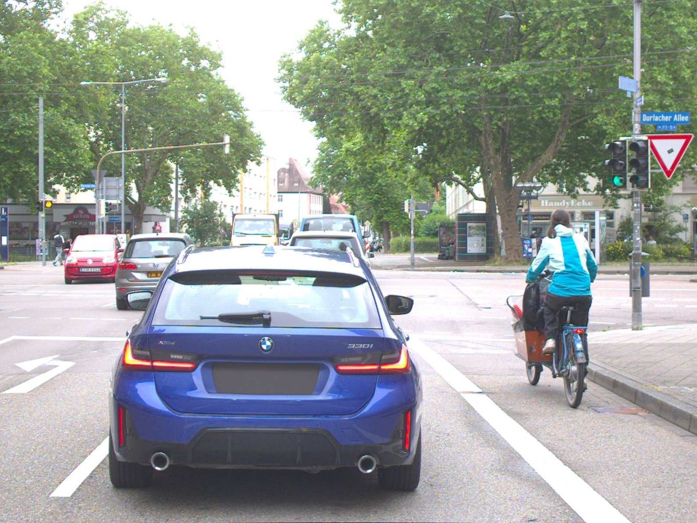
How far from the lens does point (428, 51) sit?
66192 millimetres

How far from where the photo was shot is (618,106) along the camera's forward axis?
70164 millimetres

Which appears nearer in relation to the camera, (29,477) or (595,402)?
(29,477)

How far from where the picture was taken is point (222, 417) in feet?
25.5

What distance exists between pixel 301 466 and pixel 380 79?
60.6 meters

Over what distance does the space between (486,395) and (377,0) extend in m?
53.3

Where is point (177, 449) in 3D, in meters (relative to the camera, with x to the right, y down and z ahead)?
(-0.91, 0.99, 7.88)

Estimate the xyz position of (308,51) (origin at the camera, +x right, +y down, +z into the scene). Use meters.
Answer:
(-1.92, -9.91, 70.93)

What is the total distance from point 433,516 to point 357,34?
66158 mm

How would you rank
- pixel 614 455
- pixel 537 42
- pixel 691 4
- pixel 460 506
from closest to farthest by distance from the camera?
pixel 460 506 → pixel 614 455 → pixel 691 4 → pixel 537 42

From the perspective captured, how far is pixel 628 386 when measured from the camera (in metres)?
15.1

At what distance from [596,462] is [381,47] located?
2364 inches

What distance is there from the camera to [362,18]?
69738mm

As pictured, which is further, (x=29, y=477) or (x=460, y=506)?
(x=29, y=477)

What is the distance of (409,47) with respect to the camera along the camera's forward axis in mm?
69098

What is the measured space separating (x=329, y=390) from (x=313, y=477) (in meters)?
0.46

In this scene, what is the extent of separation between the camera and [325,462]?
25.7 ft

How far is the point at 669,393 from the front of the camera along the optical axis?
1404 centimetres

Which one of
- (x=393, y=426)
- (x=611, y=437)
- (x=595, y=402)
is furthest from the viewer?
(x=595, y=402)

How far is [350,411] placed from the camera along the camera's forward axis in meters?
7.80

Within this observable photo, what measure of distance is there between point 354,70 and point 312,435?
6375 cm

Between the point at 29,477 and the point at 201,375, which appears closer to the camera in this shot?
the point at 201,375

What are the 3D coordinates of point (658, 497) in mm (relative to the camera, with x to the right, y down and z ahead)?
(1853, 1403, 8935)
